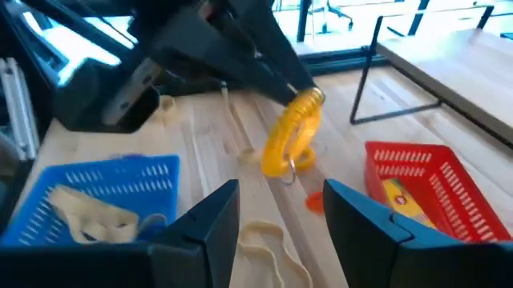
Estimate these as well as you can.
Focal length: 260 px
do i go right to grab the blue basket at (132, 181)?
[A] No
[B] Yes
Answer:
A
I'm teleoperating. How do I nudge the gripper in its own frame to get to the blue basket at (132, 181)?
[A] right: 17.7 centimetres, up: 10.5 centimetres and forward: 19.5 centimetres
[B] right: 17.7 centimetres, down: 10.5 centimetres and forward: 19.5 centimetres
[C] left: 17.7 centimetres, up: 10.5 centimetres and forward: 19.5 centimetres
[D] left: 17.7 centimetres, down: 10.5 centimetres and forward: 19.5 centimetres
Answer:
D
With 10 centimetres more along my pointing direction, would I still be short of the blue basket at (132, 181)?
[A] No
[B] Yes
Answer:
B
